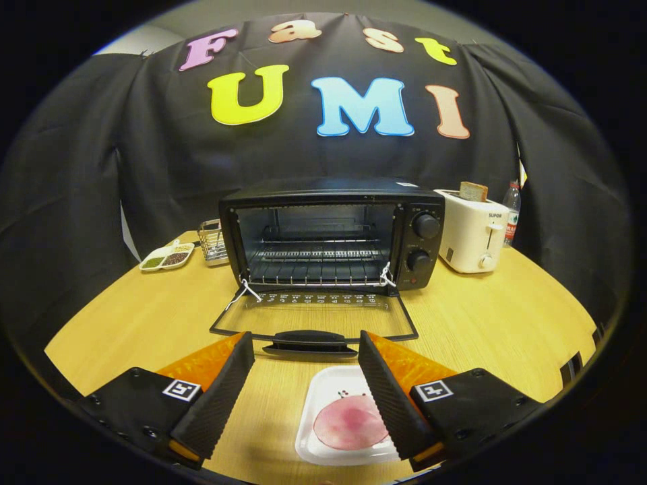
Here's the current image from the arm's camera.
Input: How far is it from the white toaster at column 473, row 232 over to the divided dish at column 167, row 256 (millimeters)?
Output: 747mm.
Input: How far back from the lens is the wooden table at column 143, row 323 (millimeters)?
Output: 256mm.
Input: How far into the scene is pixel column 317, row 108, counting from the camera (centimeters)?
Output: 58.0cm.
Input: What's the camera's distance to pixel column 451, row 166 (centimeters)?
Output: 67.6cm.
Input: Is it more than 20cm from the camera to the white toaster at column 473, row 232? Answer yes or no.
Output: Yes.
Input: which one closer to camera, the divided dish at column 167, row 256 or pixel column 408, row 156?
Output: The divided dish at column 167, row 256.
